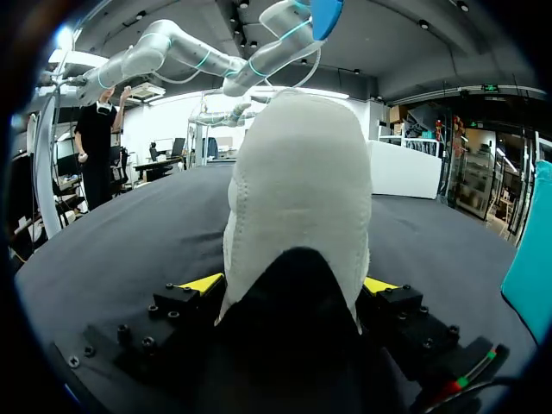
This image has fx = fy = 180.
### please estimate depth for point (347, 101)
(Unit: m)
4.184 meters.

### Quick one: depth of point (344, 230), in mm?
70 millimeters.

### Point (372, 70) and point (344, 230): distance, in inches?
215.7 inches.

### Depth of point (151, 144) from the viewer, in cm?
341.0 centimeters.

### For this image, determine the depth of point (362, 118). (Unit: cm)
433.4 centimeters.

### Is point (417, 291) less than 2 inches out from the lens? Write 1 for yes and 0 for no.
0

